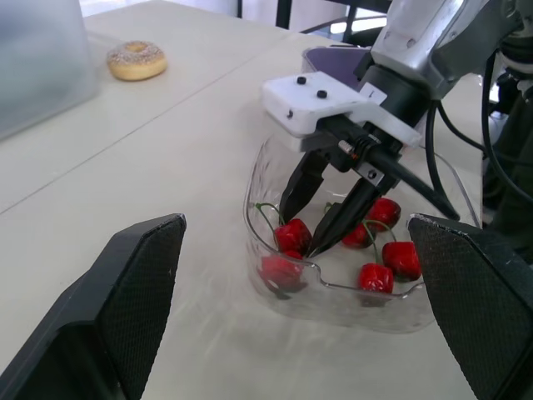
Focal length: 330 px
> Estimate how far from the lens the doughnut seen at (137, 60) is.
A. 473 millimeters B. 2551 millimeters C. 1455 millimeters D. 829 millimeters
A. 473 millimeters
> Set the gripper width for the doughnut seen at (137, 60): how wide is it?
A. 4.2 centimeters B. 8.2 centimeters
B. 8.2 centimeters
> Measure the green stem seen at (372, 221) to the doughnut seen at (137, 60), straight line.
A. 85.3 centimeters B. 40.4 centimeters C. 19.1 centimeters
B. 40.4 centimeters
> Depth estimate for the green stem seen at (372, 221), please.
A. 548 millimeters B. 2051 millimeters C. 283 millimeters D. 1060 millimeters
C. 283 millimeters
